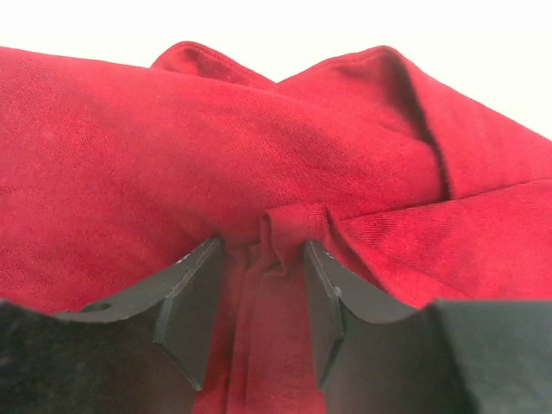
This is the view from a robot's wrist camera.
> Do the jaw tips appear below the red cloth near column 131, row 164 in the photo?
yes
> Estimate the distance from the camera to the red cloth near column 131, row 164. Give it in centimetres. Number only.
14
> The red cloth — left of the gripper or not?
yes
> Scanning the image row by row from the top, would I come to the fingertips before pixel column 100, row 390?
yes
